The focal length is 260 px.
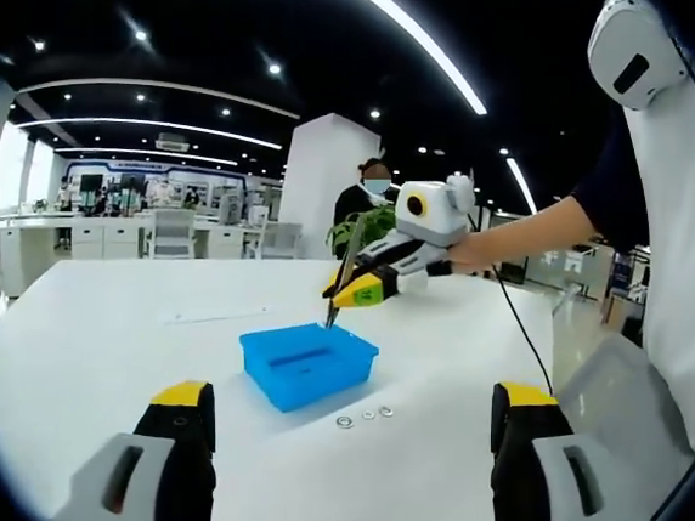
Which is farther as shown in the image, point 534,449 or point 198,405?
point 198,405

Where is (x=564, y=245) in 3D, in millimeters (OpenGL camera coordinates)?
(284, 23, -248)

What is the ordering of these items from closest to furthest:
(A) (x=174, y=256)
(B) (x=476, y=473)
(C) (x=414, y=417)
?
(B) (x=476, y=473) < (C) (x=414, y=417) < (A) (x=174, y=256)

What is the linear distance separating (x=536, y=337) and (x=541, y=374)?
0.282 metres

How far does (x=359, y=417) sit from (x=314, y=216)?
3.172 m

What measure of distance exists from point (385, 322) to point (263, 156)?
5852 mm

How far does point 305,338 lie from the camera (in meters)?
0.394

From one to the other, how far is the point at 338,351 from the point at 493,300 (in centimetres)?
94.4

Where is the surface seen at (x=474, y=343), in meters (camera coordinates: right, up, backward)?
(0.299, -0.192, -0.529)

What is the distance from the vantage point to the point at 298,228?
283.6 cm

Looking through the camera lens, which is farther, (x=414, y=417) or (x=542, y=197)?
(x=542, y=197)

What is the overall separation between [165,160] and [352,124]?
436.5cm

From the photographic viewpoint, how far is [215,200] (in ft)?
17.100

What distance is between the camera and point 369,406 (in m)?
0.288

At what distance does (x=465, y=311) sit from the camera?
796 millimetres

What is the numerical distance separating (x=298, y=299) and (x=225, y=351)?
0.338 meters

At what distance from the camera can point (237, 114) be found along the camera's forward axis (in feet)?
12.186

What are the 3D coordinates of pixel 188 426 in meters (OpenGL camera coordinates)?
(-0.053, -0.054, -0.060)

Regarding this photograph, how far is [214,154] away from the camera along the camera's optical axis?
16.912 ft

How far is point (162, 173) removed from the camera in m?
4.464

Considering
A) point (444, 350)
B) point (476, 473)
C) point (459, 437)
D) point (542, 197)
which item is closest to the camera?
point (476, 473)

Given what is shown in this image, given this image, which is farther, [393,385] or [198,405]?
[393,385]

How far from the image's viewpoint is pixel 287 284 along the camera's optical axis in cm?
80.3
